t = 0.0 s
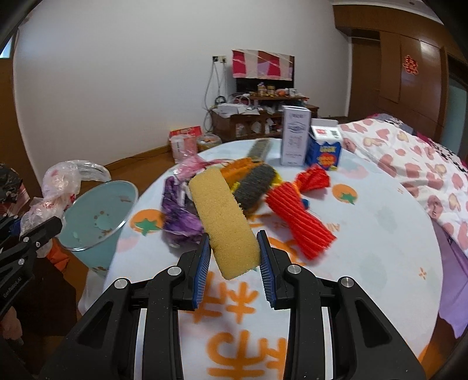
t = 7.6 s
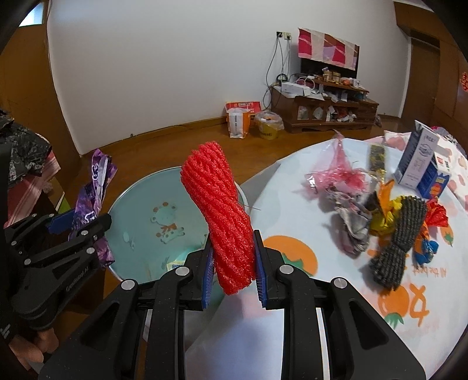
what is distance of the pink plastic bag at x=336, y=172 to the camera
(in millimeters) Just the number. 206
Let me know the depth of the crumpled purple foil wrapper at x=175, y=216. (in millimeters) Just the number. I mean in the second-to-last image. 226
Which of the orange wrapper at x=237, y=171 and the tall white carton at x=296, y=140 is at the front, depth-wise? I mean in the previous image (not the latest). orange wrapper
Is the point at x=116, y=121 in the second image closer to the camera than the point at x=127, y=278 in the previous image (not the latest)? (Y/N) N
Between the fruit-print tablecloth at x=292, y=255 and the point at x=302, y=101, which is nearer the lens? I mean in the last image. fruit-print tablecloth at x=292, y=255
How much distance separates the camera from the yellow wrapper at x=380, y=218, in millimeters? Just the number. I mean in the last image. 163
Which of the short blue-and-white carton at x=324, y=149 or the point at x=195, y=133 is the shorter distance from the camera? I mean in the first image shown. short blue-and-white carton at x=324, y=149
